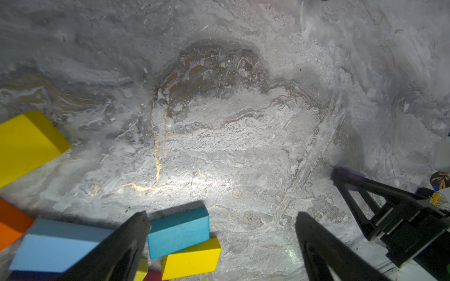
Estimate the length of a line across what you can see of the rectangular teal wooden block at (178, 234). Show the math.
True size ≈ 3.4 cm
Endpoints: (173, 215), (183, 249)
Size in pixels = √((183 − 173)² + (249 − 215)²) = 35 px
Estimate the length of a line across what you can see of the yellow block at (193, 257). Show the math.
True size ≈ 6.2 cm
Endpoints: (162, 264), (219, 253)
Size in pixels = √((219 − 162)² + (264 − 253)²) = 58 px
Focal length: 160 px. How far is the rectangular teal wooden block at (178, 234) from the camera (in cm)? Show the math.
Distance = focal length × true size / size in pixels = 160 × 3.4 / 35 = 15.5 cm
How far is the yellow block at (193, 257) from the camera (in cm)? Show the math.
Distance = focal length × true size / size in pixels = 160 × 6.2 / 58 = 17.1 cm
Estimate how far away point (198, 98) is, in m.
0.146
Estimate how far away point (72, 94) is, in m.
0.112
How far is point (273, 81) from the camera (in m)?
0.174
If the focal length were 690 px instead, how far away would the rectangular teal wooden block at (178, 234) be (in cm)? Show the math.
Distance = focal length × true size / size in pixels = 690 × 3.4 / 35 = 67.0 cm
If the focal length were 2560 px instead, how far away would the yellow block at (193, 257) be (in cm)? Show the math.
Distance = focal length × true size / size in pixels = 2560 × 6.2 / 58 = 273.7 cm
